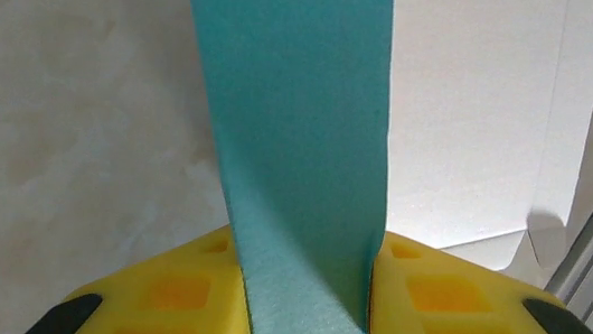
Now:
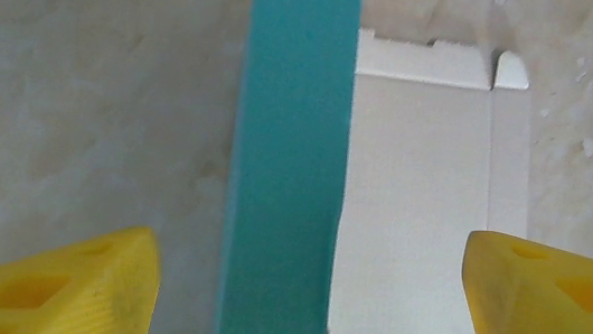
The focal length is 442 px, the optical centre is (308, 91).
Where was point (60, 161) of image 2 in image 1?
[42, 163]
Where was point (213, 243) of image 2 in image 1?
[208, 224]
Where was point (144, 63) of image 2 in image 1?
[120, 51]
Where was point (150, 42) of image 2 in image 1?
[123, 27]
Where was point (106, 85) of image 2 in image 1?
[81, 78]
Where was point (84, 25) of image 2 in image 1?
[46, 13]
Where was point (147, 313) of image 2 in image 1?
on the gripper
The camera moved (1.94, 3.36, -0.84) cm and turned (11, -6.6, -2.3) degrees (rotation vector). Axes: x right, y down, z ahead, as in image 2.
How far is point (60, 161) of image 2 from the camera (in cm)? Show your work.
In image 1: (42, 163)
Lens distortion: small
With the camera's turn undone = (42, 163) rotated by (-11, 6.6, 2.3) degrees = (92, 237)
Disparity in y = 237 - 161 = 76 px
Pixels from centre = 237 - 91 = 146 px
Depth = (focal length * move down - pixels from centre * move ahead) / disparity = (442 * 3.36 - 146 * (-0.84)) / 76 = (1485.12 - (-122.64)) / 76 = 1607.76 / 76 = 21.2 cm
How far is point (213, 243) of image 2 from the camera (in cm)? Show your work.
In image 1: (208, 224)
Lens distortion: small
With the camera's turn undone = (208, 224) rotated by (-11, 6.6, 2.3) degrees = (247, 316)
Disparity in y = 316 - 243 = 73 px
Pixels from centre = 316 - 91 = 225 px
Depth = (focal length * move down - pixels from centre * move ahead) / disparity = (442 * 3.36 - 225 * (-0.84)) / 73 = (1485.12 - (-189)) / 73 = 1674.12 / 73 = 22.9 cm
